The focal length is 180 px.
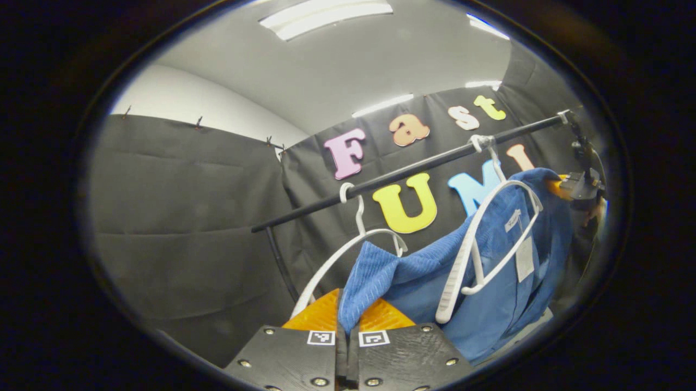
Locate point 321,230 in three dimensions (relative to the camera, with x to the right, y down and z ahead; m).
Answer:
(-0.172, 0.258, 1.114)

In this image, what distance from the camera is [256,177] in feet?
3.626

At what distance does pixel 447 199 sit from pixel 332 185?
75.3cm

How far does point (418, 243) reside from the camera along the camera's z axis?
89.5 centimetres

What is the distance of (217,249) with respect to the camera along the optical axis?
0.630 meters

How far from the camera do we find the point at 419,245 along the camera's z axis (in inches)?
34.91

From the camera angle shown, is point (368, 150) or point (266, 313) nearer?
point (266, 313)

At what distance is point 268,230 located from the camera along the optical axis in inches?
14.81

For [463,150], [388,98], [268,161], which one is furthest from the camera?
[388,98]

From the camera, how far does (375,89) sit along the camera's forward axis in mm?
1800

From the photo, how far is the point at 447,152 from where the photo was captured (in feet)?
0.834

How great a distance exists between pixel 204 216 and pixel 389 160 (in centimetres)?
113.1

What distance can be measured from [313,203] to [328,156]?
101.6 cm

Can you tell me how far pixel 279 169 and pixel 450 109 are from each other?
1452 mm

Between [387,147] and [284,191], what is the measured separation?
2.769 feet

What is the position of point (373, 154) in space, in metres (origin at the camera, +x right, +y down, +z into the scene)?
(0.172, -0.309, 1.131)

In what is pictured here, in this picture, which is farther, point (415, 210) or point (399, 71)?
point (399, 71)

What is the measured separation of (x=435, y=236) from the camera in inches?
34.21

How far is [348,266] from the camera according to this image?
98.5 cm

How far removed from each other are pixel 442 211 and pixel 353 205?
54.4 cm

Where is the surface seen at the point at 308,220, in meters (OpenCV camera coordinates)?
(-0.270, 0.198, 1.164)

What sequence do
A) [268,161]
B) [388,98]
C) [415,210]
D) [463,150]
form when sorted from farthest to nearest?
[388,98] → [268,161] → [415,210] → [463,150]

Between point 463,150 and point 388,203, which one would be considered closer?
point 463,150
